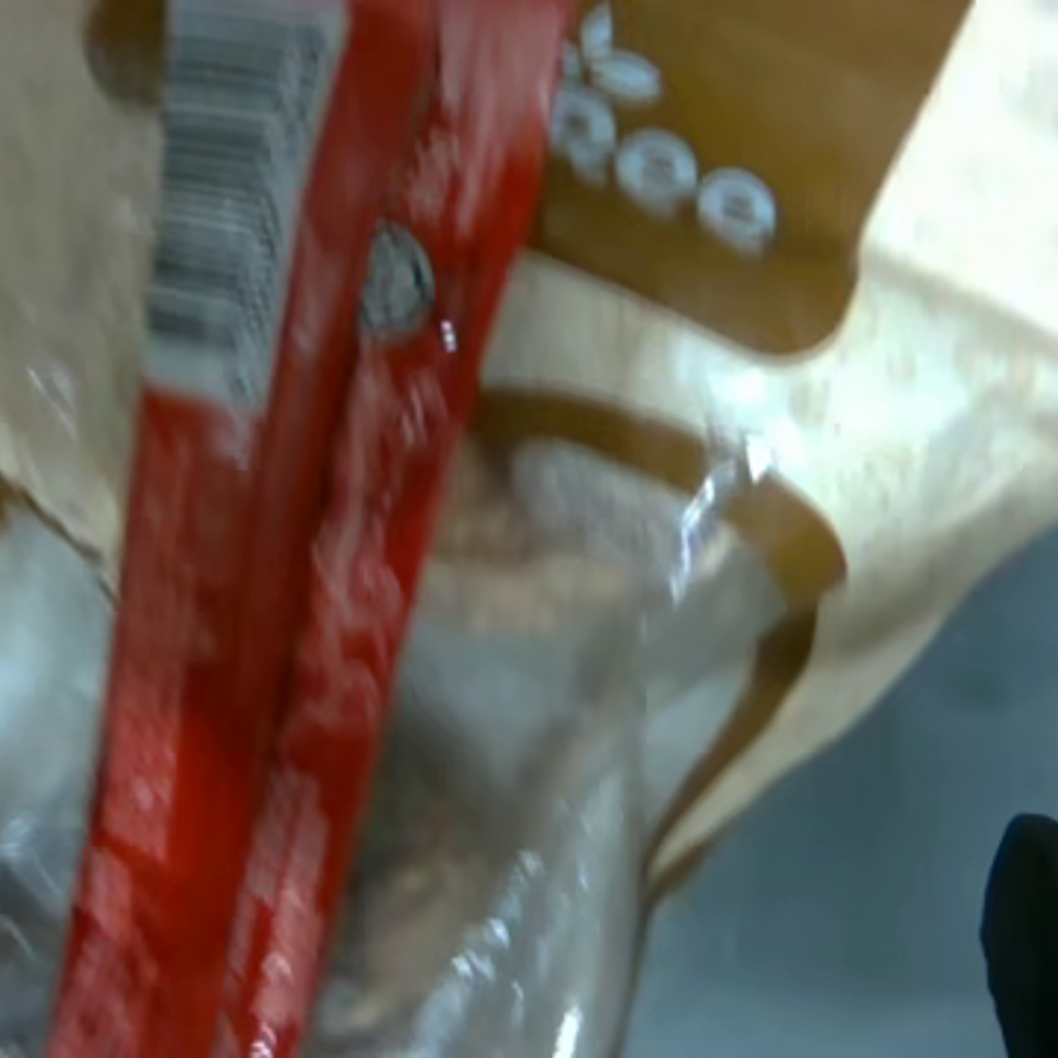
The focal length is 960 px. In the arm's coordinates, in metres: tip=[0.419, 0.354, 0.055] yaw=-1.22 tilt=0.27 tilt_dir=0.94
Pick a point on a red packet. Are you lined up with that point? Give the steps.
Red packet: at (298, 74)
Spot straight below the gripper: (460, 839)
Gap right in the picture: about -0.010 m
Gap up in the picture: about 0.072 m
Picture right, in the arm's axes = (cos(yaw), sin(yaw)) = (cos(-1.22), sin(-1.22)) = (0.344, -0.939)
Picture up, in the arm's axes = (-sin(yaw), cos(yaw)) = (0.939, 0.344)
Move = gap right * picture right + gap up * picture up = -0.010 * (0.344, -0.939) + 0.072 * (0.939, 0.344) = (0.064, 0.034) m
Target = tip + move = (0.419, 0.354) + (0.064, 0.034) = (0.483, 0.388) m
Length of the move = sqrt(0.064^2 + 0.034^2) = 0.072 m
Lined up (within 0.02 m)? 0.072 >= 0.02, so no
